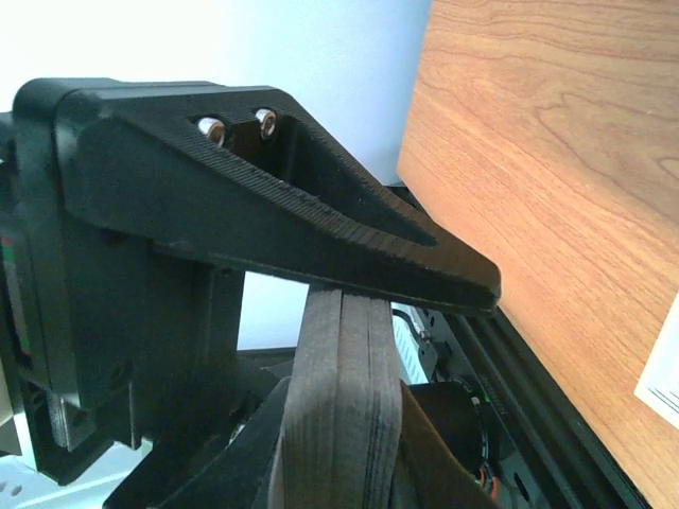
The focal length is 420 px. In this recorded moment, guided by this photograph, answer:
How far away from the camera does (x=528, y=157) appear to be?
0.24 m

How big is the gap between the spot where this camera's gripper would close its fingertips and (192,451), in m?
0.06

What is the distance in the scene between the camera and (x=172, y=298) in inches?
4.29

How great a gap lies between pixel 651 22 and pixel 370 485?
0.21m

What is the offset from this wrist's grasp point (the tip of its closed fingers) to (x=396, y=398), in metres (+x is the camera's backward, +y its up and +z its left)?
(0.037, 0.013, -0.007)

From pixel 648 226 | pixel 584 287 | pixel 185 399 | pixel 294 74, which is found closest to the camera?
pixel 185 399

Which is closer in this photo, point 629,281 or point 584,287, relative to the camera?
point 629,281

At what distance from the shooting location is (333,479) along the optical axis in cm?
6.1

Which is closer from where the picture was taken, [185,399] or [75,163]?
[75,163]

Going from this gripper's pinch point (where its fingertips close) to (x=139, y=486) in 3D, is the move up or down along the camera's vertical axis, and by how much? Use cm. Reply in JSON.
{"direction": "down", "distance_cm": 2.6}

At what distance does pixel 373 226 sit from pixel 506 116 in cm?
20.8

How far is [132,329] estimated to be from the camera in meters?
0.10

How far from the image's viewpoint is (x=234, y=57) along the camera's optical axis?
413mm

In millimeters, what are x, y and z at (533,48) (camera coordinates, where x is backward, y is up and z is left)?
(-240, 120, -113)

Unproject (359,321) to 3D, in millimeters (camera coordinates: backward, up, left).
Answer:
(-70, -11, -3)

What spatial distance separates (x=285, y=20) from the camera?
0.40 meters

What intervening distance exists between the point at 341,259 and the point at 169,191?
0.03 m

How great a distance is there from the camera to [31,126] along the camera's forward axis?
0.07 meters

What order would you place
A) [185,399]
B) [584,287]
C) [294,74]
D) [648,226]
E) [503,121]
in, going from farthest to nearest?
[294,74]
[503,121]
[584,287]
[648,226]
[185,399]

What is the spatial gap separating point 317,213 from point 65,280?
49 millimetres

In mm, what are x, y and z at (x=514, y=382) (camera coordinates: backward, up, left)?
(-263, -82, -111)

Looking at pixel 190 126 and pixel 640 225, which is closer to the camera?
pixel 190 126

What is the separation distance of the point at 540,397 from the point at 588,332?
60mm

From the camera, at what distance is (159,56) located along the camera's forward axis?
15.79 inches

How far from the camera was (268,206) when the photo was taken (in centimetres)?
7.4

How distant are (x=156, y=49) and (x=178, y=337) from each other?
378mm

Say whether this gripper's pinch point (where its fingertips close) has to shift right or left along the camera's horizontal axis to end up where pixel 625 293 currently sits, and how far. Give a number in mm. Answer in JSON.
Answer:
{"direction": "right", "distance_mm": 125}
